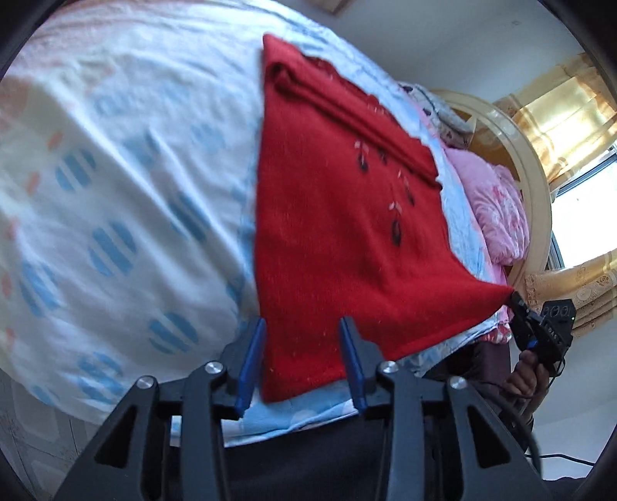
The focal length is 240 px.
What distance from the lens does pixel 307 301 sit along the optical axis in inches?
6.24

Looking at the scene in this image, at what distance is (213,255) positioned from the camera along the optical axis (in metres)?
0.129

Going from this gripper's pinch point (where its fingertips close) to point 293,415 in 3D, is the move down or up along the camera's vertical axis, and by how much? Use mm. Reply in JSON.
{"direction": "down", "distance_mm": 69}

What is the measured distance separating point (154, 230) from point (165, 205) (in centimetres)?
1.5

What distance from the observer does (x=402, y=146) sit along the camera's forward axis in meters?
0.331

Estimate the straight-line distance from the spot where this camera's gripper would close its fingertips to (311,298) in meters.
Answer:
0.033

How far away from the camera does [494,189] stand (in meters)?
0.713

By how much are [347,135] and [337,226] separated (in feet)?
0.438

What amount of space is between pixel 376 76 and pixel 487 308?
0.920 meters

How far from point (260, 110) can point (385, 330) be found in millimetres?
226

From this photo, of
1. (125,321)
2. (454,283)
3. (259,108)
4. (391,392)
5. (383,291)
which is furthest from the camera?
(454,283)

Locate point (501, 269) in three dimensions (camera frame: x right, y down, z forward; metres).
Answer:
(0.852, 0.029, 0.738)

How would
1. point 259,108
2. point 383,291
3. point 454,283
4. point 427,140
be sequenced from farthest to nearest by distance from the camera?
point 427,140 > point 454,283 > point 383,291 > point 259,108

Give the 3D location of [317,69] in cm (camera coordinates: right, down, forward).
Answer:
(2.6, -32.2, 29.6)

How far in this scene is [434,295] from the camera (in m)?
0.243

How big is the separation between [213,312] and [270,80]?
0.230 meters

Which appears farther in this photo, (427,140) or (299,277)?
(427,140)

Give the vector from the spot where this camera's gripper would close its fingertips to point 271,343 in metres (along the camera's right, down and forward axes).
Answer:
(-0.018, 0.015, 0.007)

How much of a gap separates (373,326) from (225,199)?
154mm

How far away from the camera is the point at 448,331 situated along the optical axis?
24.8 cm

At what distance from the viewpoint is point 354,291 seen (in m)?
0.188

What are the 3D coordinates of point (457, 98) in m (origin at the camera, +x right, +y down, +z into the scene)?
(1.150, -1.209, 1.119)

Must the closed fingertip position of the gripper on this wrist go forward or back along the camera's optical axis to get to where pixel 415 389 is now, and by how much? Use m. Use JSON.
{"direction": "back", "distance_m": 0.067}

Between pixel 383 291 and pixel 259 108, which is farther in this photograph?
pixel 383 291

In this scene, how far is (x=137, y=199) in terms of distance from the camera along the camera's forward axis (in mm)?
102

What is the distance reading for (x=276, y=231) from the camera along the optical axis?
15.5 centimetres
